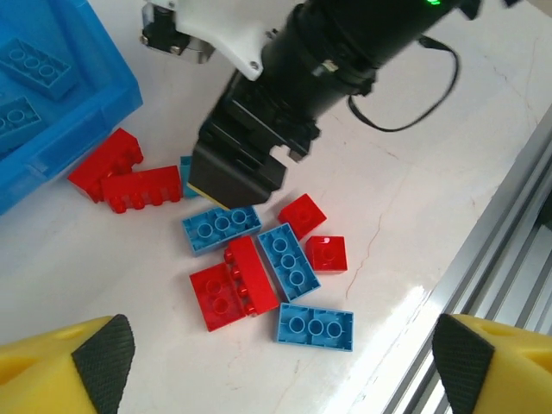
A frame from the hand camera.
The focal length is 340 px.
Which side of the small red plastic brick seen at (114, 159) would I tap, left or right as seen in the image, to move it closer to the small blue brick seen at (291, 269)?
left
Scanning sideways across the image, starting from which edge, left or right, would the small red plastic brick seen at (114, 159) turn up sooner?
left
